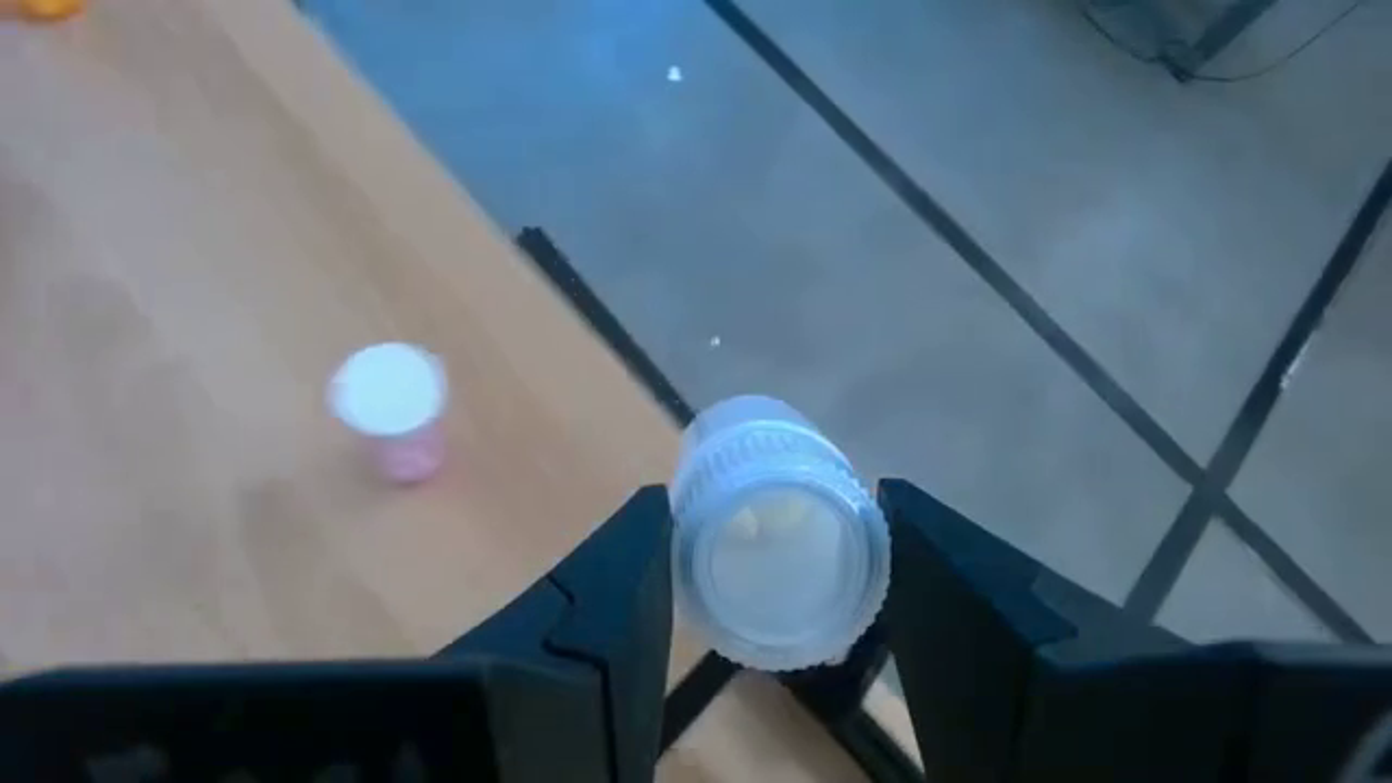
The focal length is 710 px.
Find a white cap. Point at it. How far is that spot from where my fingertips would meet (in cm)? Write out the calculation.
Where the fingertips would meet: pixel (780, 513), depth: about 10.9 cm
White cap: pixel (388, 388), depth: about 18.6 cm
Ahead = object depth - fingertip depth = 18.6 - 10.9 = 7.7 cm
Right of the fingertips: about -9.6 cm
Down from the fingertips: about -2.0 cm
Straight-line distance = sqrt(ahead^2 + right^2 + down^2) = sqrt(7.7^2 + (-9.6)^2 + (-2.0)^2) = 12.5 cm
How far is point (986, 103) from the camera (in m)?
1.981
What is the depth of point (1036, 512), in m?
1.499
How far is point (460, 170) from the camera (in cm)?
141.2
